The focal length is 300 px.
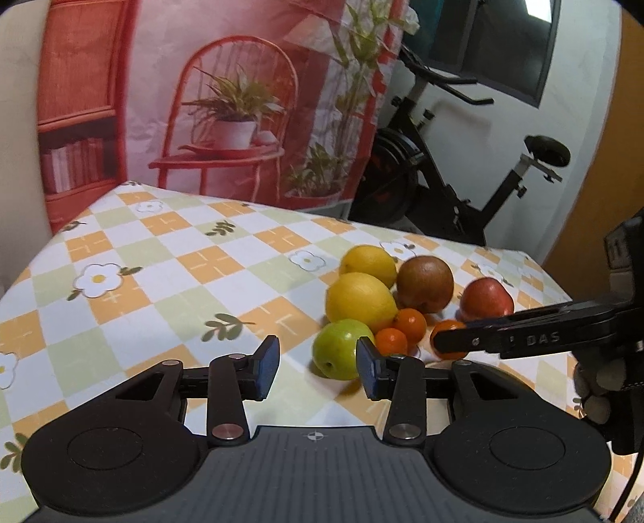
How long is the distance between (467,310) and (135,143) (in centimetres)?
73.1

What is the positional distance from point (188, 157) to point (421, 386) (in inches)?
31.42

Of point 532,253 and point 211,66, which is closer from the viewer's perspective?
point 211,66

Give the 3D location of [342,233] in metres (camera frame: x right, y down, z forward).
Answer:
(0.040, -0.058, 0.449)

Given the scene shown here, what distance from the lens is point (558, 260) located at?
72.8 cm

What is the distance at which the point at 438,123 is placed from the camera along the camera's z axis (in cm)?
135.5

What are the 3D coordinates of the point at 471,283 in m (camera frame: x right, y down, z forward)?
(0.179, 0.014, 0.314)

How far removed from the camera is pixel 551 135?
3.218 ft

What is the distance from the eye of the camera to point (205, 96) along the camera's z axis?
0.63 metres

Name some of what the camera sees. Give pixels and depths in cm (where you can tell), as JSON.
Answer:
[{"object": "exercise bike", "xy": [439, 183]}, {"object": "printed backdrop", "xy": [226, 100], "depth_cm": 68.1}, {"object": "green fruit", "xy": [338, 348], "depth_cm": 20.9}, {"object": "checked tablecloth", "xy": [169, 257], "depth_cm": 30.5}]

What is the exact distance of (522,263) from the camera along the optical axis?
1.814 feet

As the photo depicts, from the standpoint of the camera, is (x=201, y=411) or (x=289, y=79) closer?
(x=201, y=411)

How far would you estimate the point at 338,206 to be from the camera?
135.8cm

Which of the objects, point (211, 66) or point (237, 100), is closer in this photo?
point (211, 66)

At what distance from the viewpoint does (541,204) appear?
1130 mm

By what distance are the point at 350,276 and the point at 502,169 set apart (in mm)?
1389

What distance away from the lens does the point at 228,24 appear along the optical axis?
0.53 meters

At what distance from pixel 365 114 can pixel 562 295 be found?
1011 millimetres
